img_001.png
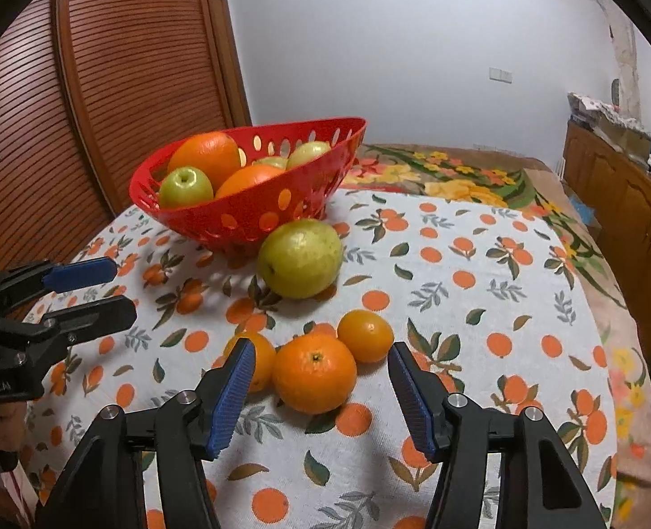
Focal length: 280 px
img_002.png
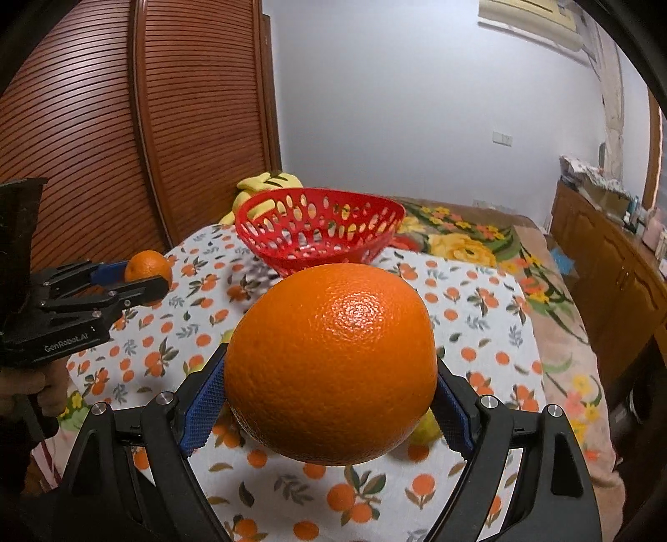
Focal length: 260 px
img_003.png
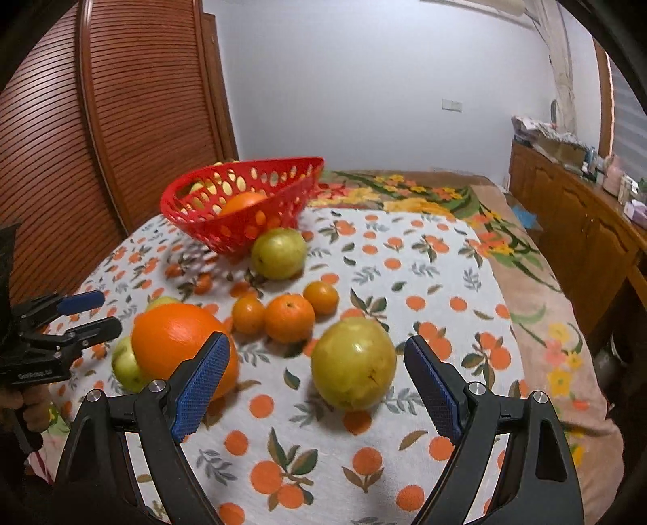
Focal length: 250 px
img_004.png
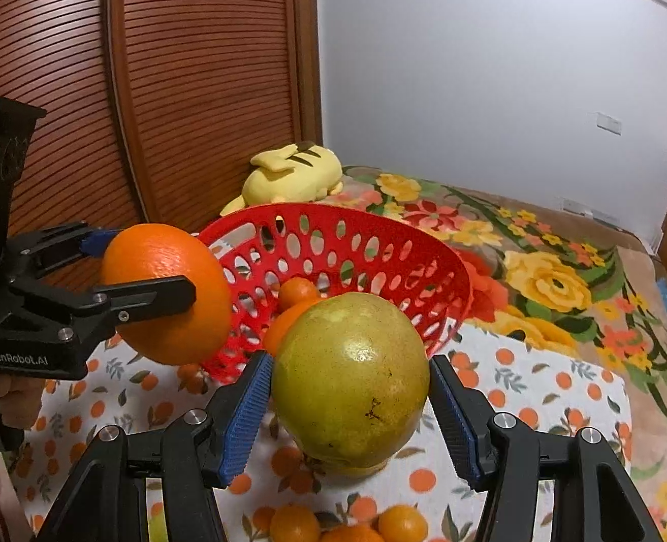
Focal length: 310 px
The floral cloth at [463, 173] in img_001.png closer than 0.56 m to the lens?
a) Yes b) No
b
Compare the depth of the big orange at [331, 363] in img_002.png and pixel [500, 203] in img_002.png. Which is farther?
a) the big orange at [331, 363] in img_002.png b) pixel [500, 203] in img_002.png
b
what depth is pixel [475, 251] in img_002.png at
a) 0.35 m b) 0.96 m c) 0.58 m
b
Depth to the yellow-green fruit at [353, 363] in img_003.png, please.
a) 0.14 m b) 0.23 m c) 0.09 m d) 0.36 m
a
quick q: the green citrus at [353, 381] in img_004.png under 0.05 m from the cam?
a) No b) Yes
a
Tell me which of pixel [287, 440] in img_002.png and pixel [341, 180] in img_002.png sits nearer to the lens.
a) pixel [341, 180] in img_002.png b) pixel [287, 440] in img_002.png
b
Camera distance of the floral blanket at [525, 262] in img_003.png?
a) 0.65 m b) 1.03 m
a
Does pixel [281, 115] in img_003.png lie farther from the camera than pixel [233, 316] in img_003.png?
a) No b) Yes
b
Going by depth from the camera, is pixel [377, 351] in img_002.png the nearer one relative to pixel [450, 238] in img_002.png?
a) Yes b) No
a
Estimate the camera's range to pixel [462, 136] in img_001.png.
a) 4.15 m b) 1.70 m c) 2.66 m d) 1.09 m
b
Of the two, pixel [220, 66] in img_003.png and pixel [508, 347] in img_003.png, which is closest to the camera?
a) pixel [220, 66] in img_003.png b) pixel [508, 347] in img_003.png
b
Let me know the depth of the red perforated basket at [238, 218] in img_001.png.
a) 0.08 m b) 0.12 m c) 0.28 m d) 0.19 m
d
